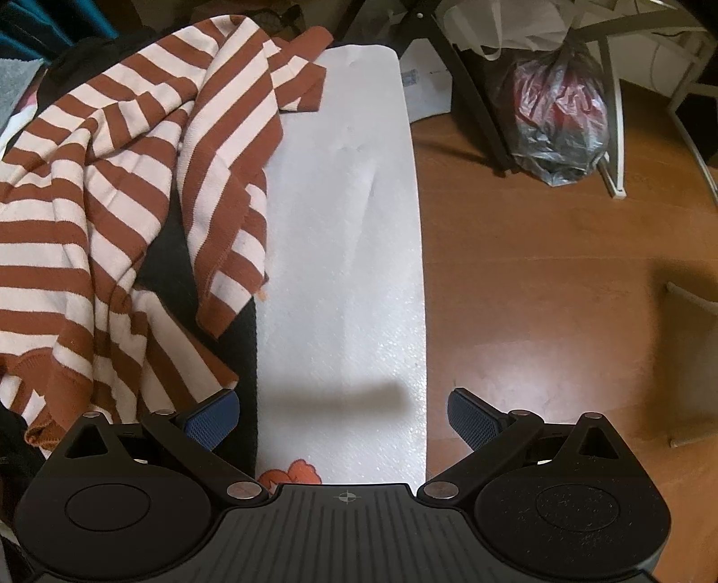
Operator: Would you say the plastic bag seen at (561,117) or the long white padded sheet seen at (346,224) is farther from the camera?
1: the plastic bag
2: the long white padded sheet
Robot: 1
Operator: please estimate depth for the surface at (573,337)
1: 62.1 cm
2: 110.4 cm
Robot: 1
Operator: Tell me the distance from the camera to the surface at (67,439).
1: 6.0 cm
2: 11.4 cm
Robot: 1
Operator: Is the separation between the surface at (355,174) and the camera under 30 cm?
1: No
2: Yes
Robot: 2
Operator: depth of the surface at (561,363)
1: 61.2 cm
2: 33.9 cm
3: 18.8 cm
Robot: 1
